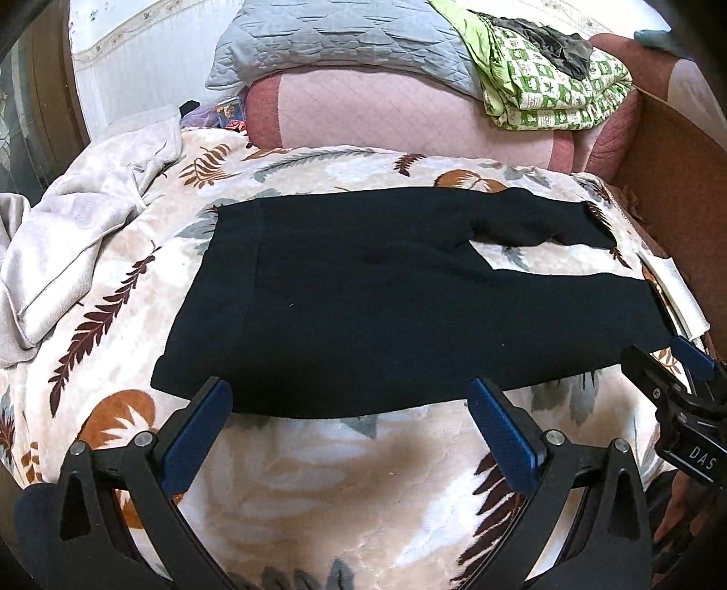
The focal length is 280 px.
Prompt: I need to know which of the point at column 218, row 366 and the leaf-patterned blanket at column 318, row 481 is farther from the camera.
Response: point at column 218, row 366

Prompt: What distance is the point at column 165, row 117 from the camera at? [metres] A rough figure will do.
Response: 0.50

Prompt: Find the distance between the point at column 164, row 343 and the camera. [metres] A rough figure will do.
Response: 0.20

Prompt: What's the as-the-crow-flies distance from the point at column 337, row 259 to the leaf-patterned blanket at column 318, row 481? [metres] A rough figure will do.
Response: 0.18

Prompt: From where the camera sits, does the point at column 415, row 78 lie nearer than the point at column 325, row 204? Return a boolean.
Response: False

